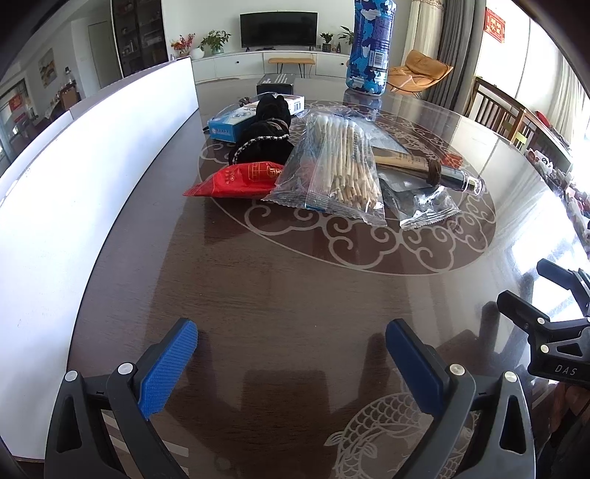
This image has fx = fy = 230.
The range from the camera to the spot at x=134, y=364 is 6.5 cm.
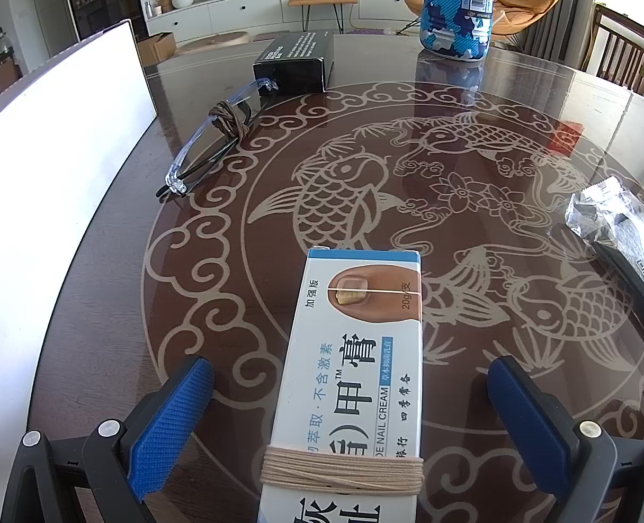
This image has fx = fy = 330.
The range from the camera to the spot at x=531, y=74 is 30.5 cm.
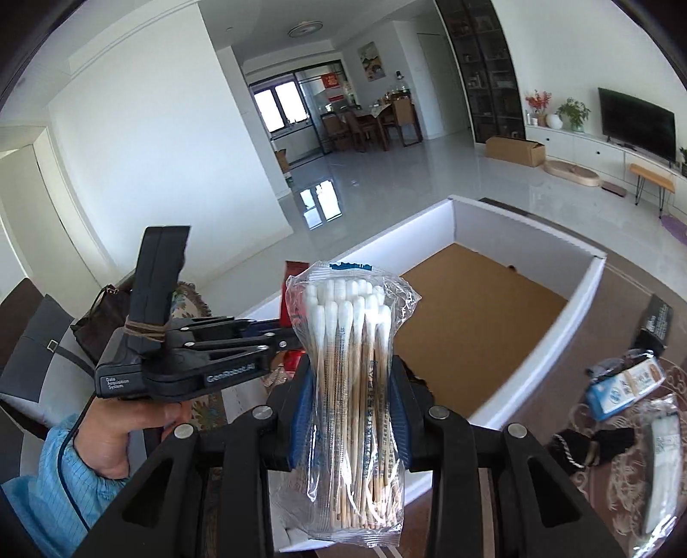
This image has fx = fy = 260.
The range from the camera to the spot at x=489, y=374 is 28.2 cm.
